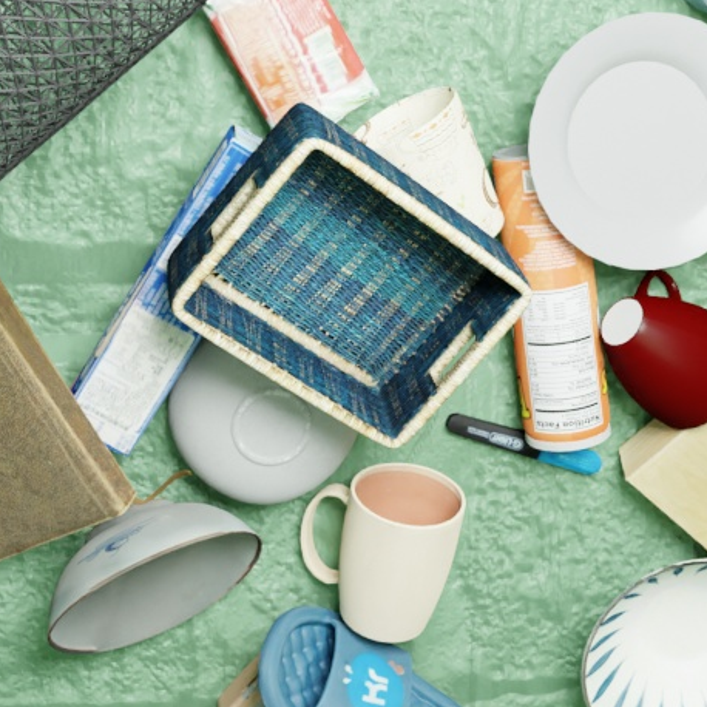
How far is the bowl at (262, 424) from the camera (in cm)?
97.4
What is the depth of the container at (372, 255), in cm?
89.2
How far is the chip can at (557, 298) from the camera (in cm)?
100.2
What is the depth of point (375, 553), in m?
0.960
